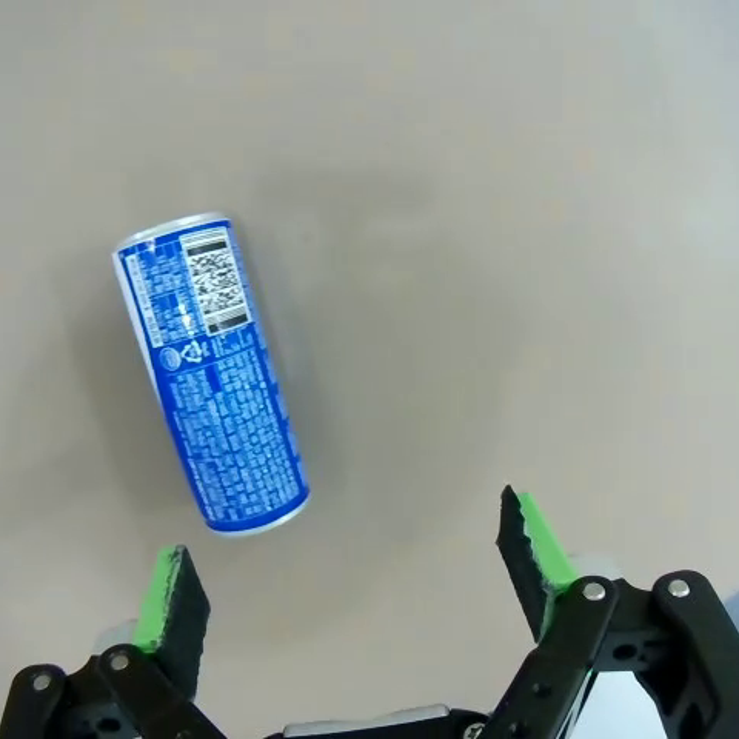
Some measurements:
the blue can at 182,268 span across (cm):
4.9
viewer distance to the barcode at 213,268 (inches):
8.4
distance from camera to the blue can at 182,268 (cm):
20.6
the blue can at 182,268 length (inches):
5.2
